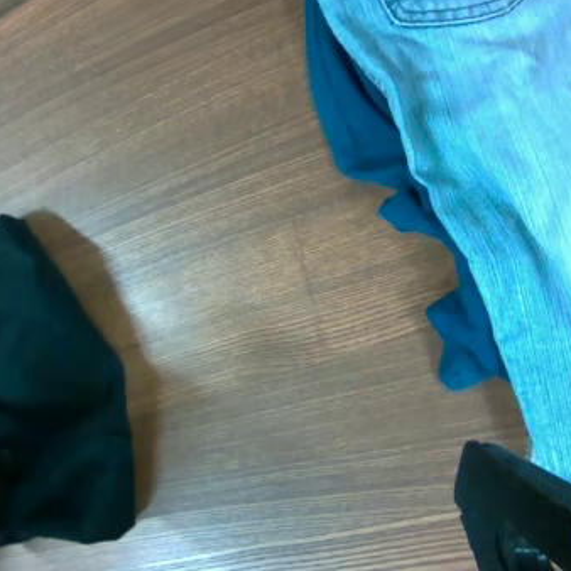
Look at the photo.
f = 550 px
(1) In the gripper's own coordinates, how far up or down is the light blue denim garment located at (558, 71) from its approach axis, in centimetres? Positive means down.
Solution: -4.5
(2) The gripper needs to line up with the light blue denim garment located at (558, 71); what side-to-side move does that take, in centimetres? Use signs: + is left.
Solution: -18.9
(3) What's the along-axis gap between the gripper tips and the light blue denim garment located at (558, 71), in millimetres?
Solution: 239
